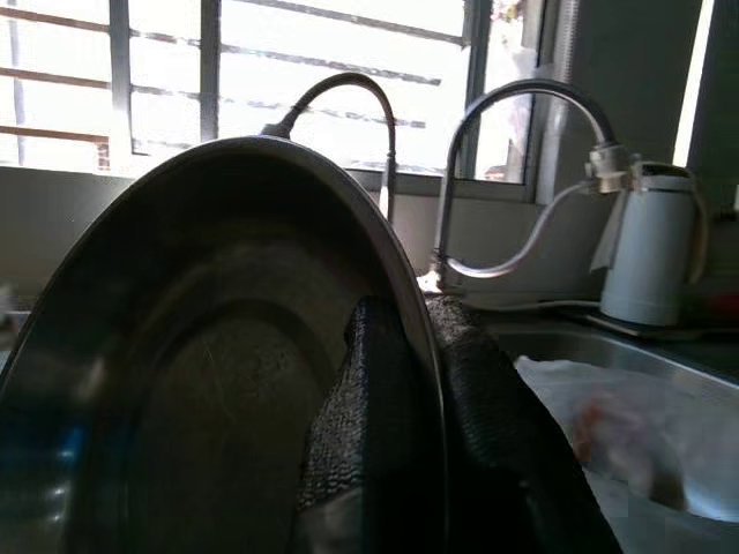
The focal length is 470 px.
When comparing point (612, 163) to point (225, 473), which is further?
point (612, 163)

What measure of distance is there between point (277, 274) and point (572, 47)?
84.8cm

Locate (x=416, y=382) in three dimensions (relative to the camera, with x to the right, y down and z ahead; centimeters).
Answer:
(0.7, 1.7, 7.3)

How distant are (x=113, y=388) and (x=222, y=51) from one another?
62.1 cm

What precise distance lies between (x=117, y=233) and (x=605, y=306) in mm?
770

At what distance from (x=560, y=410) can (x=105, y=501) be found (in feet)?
1.23

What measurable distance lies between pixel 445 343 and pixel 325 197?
0.176ft

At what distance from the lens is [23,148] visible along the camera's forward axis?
2.144 ft

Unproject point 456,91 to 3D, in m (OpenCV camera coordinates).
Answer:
(0.150, -0.308, 0.805)

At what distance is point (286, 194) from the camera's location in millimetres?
135

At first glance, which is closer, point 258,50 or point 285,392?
point 285,392

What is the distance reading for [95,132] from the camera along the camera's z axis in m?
0.66

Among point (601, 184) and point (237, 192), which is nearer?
point (237, 192)

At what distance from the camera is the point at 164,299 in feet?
0.58

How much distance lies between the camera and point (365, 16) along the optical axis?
29.33 inches

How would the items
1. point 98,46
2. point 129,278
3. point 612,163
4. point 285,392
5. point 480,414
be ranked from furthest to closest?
point 98,46 > point 612,163 > point 129,278 > point 285,392 > point 480,414

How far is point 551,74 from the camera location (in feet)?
2.71

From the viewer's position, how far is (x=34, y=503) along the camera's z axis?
6.25 inches

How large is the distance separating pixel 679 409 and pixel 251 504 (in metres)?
0.44

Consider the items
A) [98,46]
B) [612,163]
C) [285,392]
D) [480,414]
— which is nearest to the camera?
[480,414]

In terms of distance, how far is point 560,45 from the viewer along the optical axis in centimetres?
81.2

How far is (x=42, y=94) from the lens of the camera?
2.142ft

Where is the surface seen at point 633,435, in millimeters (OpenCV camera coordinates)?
(238, 148, 421)
